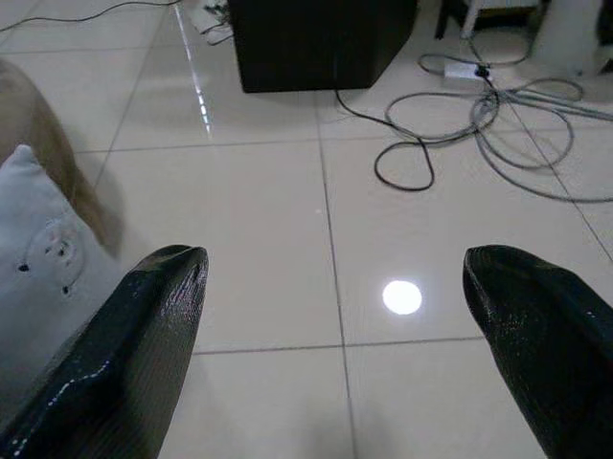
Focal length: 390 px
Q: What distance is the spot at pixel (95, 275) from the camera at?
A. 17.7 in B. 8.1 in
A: A
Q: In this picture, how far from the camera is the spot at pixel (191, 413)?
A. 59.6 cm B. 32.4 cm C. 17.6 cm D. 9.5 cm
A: A
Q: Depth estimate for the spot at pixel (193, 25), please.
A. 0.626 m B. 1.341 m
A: B
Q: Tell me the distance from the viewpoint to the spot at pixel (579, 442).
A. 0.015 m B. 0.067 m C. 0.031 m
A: B
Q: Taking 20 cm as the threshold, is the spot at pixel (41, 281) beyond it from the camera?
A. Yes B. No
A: A
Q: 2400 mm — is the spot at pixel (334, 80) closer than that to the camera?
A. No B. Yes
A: B
